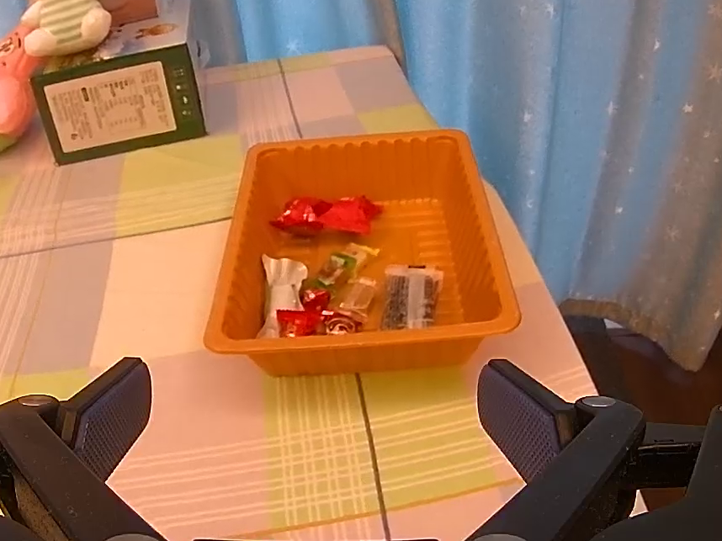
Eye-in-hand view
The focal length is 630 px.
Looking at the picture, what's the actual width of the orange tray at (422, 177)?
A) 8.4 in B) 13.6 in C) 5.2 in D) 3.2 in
A

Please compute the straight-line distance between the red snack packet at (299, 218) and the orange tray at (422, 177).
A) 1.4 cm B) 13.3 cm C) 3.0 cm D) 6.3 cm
B

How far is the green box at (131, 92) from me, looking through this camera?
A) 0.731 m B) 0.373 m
A

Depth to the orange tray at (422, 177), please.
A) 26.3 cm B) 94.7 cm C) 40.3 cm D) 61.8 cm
D

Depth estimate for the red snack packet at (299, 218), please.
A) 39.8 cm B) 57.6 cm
B

